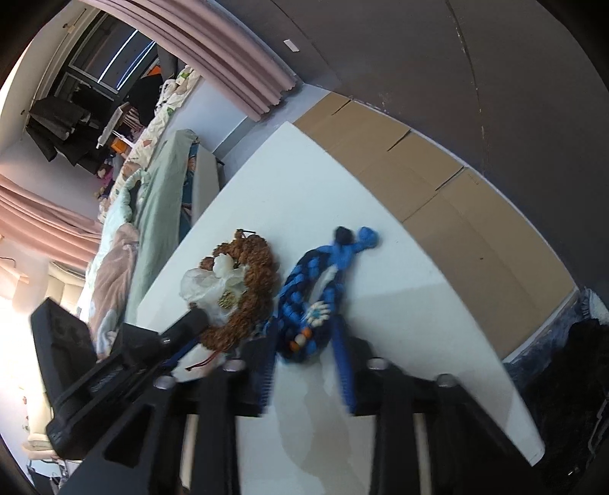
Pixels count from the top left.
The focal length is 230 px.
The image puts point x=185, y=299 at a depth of 155 millimeters.
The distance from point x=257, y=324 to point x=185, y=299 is 57 millimeters.
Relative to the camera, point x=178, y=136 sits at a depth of 1165 millimeters.
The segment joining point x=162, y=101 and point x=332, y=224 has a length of 1913 millimeters.
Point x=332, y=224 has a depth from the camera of 153 millimeters.
